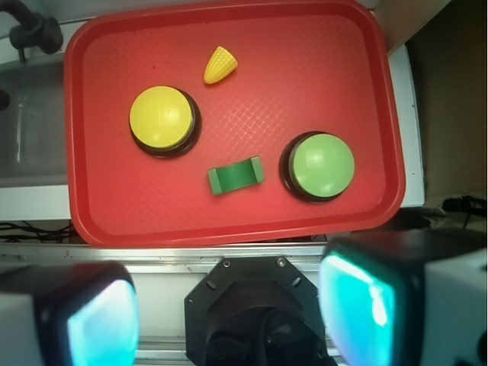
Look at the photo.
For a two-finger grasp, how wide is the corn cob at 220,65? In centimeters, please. 2.8cm
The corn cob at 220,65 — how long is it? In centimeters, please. 4.4cm
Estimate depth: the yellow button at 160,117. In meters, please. 0.279m
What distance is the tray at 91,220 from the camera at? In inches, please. 11.6in
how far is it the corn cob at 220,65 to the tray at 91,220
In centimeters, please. 24.1cm
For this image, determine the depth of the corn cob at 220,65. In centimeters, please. 29.4cm
